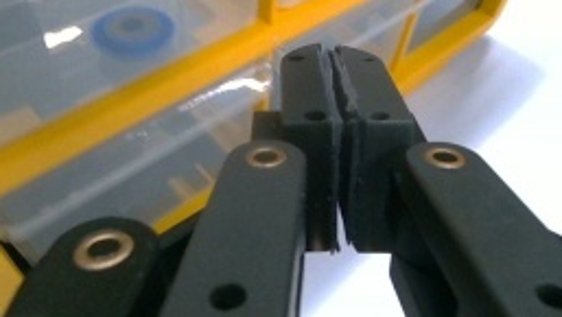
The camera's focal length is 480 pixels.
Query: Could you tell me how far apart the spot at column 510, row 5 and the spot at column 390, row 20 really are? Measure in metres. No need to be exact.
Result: 0.26 metres
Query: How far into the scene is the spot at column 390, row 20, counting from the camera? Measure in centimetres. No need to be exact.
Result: 24 centimetres
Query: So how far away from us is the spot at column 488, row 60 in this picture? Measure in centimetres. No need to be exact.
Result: 38 centimetres
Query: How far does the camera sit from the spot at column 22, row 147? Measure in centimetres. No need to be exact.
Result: 14 centimetres
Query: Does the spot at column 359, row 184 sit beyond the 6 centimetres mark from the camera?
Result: yes
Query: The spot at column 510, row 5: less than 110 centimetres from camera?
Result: yes
